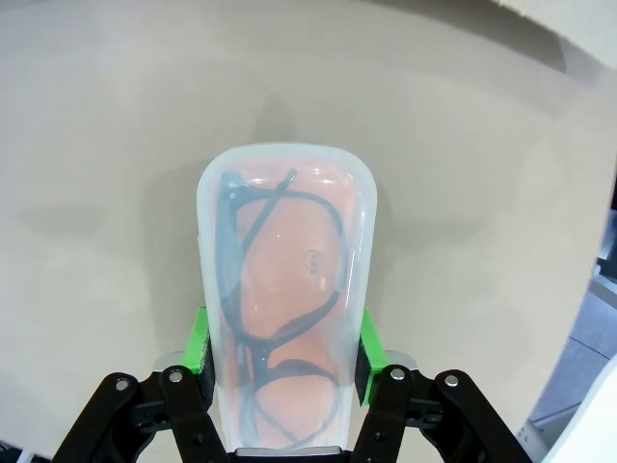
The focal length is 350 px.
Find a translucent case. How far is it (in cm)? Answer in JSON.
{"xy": [285, 211], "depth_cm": 11.1}
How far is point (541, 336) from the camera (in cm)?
22.4
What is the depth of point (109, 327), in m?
0.17
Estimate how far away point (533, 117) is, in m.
0.17
